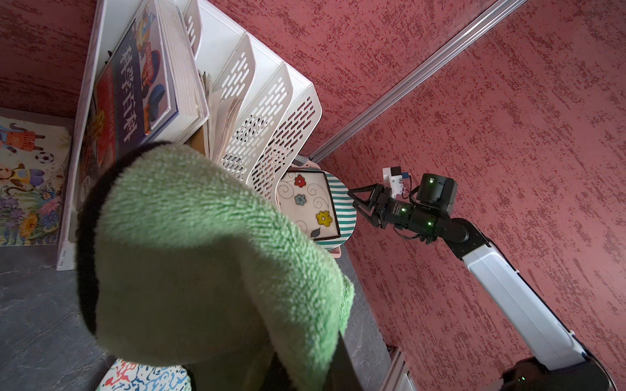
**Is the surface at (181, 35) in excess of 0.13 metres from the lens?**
yes

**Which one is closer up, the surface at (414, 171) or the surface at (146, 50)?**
the surface at (146, 50)

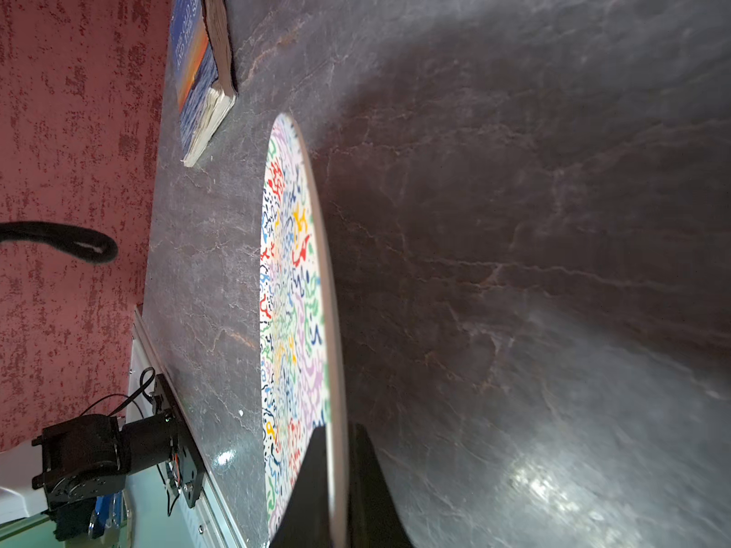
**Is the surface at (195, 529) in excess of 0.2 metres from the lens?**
yes

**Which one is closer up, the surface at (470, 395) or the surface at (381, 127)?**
the surface at (470, 395)

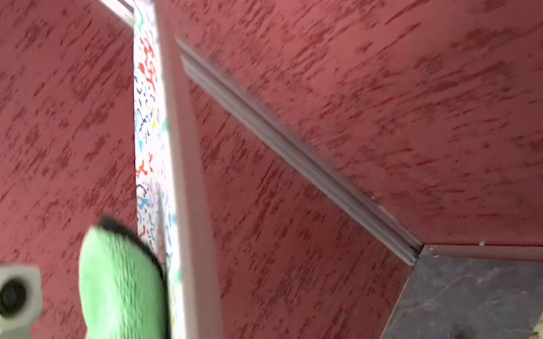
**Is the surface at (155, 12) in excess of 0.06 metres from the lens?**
yes

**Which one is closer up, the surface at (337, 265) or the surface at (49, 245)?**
the surface at (49, 245)

